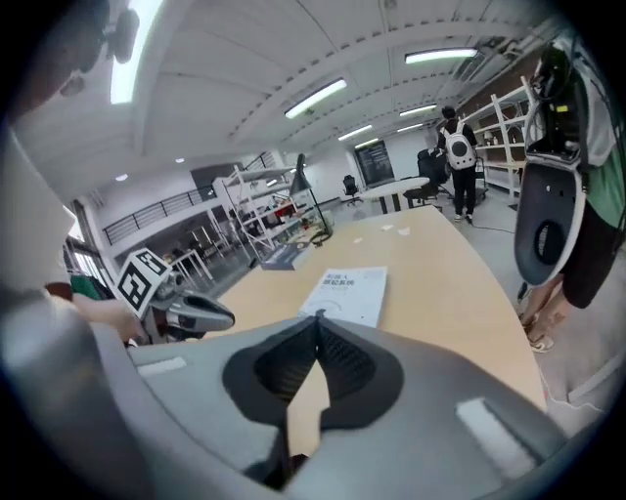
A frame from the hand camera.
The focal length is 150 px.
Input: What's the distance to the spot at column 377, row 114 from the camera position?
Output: 3.72 m
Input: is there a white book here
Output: yes
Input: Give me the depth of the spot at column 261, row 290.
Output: 0.56 m
